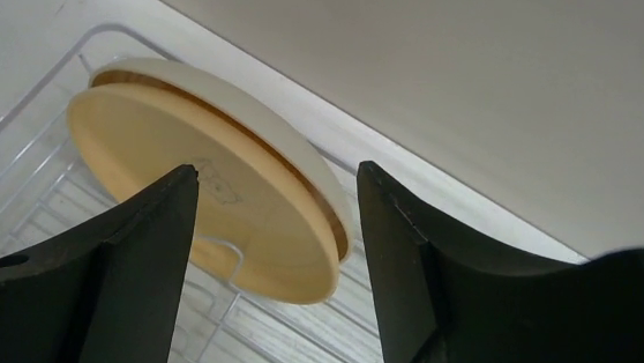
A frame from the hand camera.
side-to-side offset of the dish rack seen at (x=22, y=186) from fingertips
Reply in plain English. My estimate is 22.0 centimetres left.
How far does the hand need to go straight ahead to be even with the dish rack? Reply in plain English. Still 11.6 centimetres.
